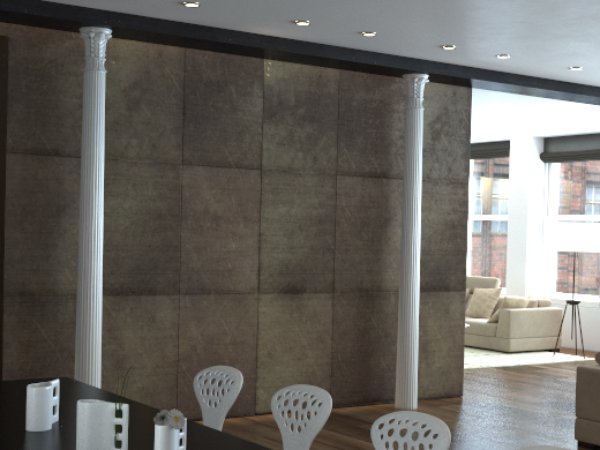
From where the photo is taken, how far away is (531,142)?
1490 cm

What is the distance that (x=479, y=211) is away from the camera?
639 inches

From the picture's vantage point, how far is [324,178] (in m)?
8.67

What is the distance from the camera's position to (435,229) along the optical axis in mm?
9371

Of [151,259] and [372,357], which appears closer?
[151,259]

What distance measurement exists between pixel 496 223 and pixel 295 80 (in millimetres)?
8061

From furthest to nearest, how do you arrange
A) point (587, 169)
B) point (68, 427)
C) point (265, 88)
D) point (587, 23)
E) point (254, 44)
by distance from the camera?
point (587, 169) → point (265, 88) → point (254, 44) → point (587, 23) → point (68, 427)

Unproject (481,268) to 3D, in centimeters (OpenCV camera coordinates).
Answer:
(286, 68, 1609)

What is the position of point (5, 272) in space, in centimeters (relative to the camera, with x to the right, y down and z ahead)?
(-206, 34, 715)

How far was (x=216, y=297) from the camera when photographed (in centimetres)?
809

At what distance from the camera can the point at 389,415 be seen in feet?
12.8

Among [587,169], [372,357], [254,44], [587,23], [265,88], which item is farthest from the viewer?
[587,169]

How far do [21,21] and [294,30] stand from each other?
1953mm

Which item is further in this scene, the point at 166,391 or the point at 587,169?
the point at 587,169

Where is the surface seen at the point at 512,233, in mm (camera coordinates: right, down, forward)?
(3146, 130, 15105)

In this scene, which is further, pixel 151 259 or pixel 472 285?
pixel 472 285

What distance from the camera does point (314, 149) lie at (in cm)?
861

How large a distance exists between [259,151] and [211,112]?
20.6 inches

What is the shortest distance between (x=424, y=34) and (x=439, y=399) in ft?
11.5

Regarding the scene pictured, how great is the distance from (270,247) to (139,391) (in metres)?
1.59

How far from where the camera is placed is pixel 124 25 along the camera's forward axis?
7.18m

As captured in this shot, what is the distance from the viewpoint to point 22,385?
488 cm

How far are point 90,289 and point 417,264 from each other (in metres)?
3.00
